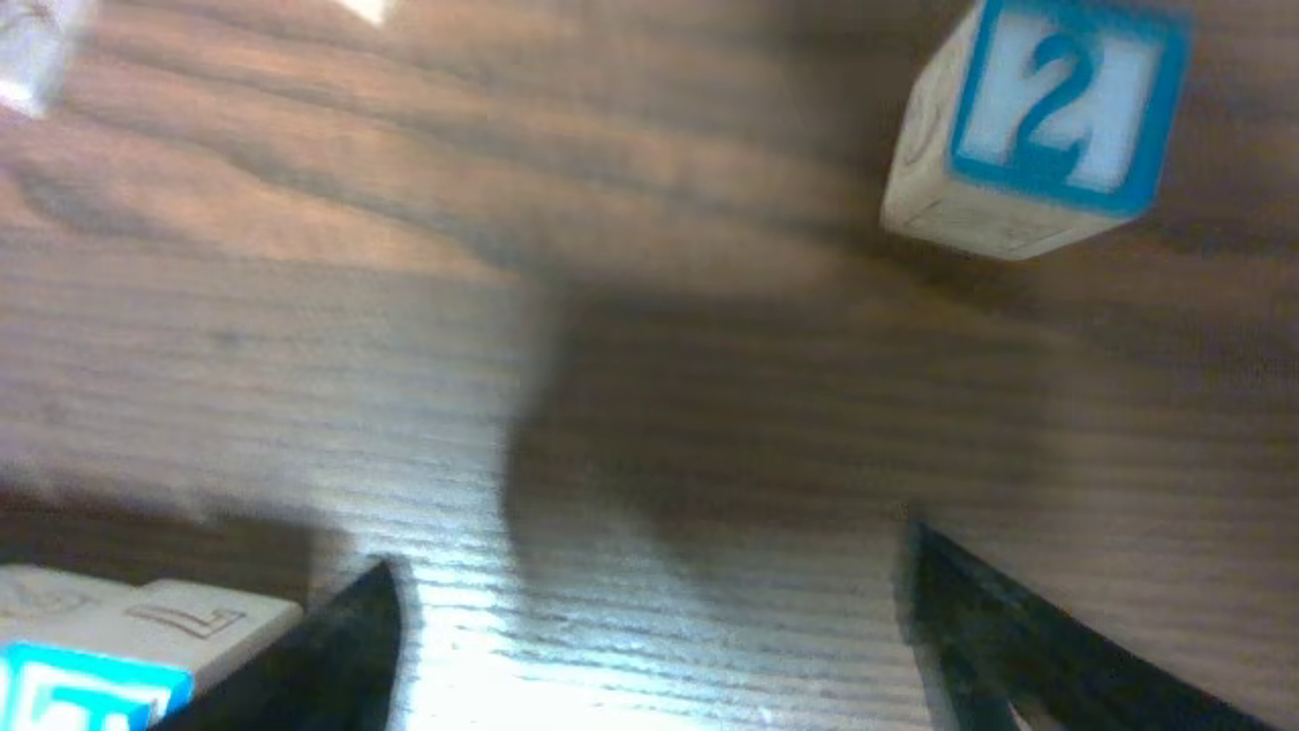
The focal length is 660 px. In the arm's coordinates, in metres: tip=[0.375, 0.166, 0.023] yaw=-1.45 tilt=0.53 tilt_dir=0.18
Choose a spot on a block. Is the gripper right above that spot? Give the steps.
Block: at (1048, 84)
Where the gripper would land: (648, 563)
Error right in the image ≈ 0.059 m
Error up in the image ≈ 0.075 m
Image right, in the arm's axes = (cos(yaw), sin(yaw)) = (cos(-1.45), sin(-1.45)) = (0.121, -0.993)
Image up, in the arm's axes = (-sin(yaw), cos(yaw)) = (0.993, 0.121)
Move = error right × image right + error up × image up = 0.059 × (0.121, -0.993) + 0.075 × (0.993, 0.121) = (0.082, -0.050) m
New position = tip + move = (0.375, 0.166) + (0.082, -0.050) = (0.457, 0.116) m
Length of the move = √(0.082² + (-0.050)²) = 0.096 m
Lined up (within 0.02 m)? 0.096 ≥ 0.02, so no
